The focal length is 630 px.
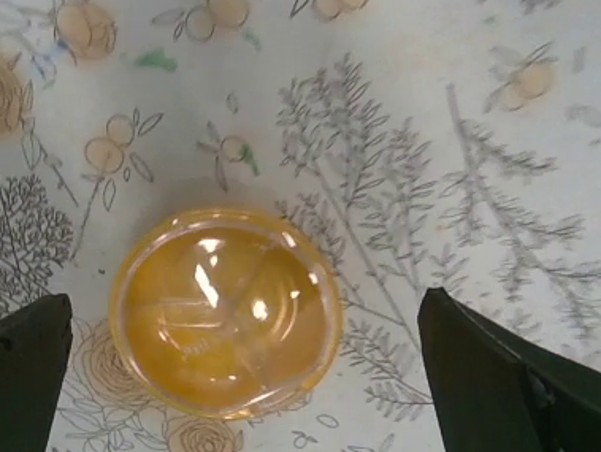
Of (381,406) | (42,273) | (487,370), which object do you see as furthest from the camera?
(381,406)

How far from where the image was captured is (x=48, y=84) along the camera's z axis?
0.620ft

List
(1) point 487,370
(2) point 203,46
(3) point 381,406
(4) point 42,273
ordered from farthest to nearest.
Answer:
(3) point 381,406 > (4) point 42,273 > (2) point 203,46 > (1) point 487,370

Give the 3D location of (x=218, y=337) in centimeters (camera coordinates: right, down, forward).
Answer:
(-2.7, 3.7, 20.5)

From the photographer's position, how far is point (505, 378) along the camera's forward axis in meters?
0.102

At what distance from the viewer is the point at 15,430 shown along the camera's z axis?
0.109 m

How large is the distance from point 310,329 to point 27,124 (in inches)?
4.42

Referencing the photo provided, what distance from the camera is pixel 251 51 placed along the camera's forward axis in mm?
188

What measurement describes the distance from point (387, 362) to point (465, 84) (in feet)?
0.324

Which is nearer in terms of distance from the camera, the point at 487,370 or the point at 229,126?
the point at 487,370

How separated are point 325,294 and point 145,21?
0.102m

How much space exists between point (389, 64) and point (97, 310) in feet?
0.421

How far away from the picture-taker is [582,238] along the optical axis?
211 millimetres

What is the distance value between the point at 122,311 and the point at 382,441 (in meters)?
0.110

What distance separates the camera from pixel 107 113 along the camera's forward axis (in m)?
0.192

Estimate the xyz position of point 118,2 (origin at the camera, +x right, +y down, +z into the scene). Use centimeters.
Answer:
(-5.4, -6.7, 18.2)

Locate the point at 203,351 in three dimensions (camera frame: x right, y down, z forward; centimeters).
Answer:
(-3.2, 4.2, 20.5)

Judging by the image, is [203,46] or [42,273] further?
[42,273]

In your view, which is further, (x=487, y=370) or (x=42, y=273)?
(x=42, y=273)

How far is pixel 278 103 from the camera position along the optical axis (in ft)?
0.634

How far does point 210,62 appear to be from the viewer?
0.189 metres

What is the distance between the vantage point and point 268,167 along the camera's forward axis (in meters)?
0.200

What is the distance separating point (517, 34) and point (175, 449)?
7.39 inches
